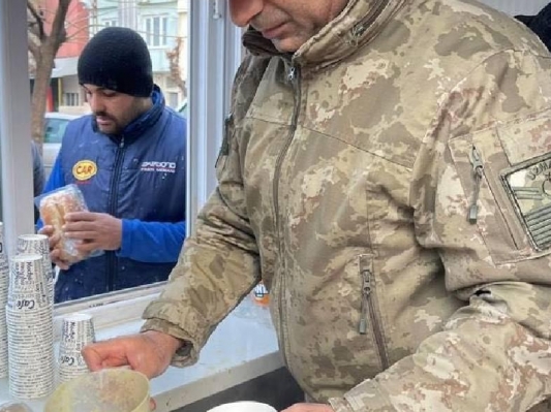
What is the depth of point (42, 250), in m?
1.205
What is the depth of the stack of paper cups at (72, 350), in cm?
114.4
